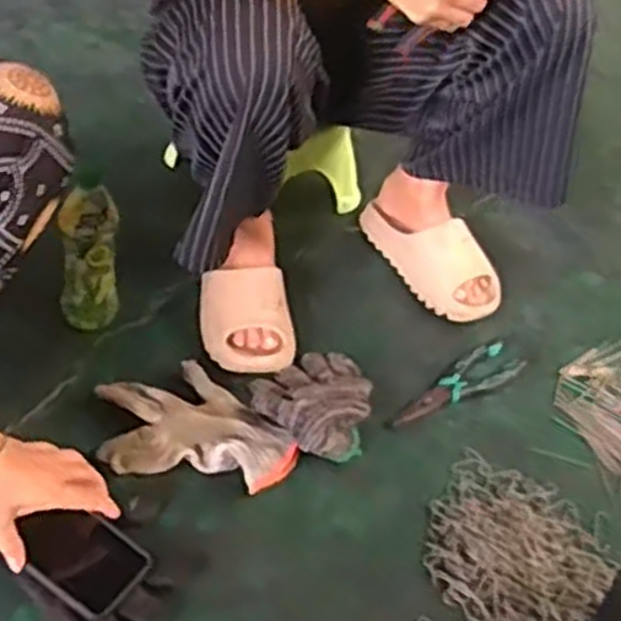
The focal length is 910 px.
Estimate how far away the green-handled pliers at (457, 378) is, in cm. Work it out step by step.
Edge pixels: (390, 426), (518, 357)
Physical span across the line of sight ≈ 17.4 cm
Apparent span = √((518 − 390)² + (426 − 357)²) = 145 px
Depth = focal length × physical span ÷ apparent span = 910 × 17.4 ÷ 145 = 109.2 cm
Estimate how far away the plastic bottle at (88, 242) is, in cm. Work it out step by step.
Edge pixels: (88, 170), (88, 332)
Physical span across the line of sight ≈ 18.5 cm
Apparent span = 332 − 170 = 162 px
Depth = focal length × physical span ÷ apparent span = 910 × 18.5 ÷ 162 = 103.9 cm
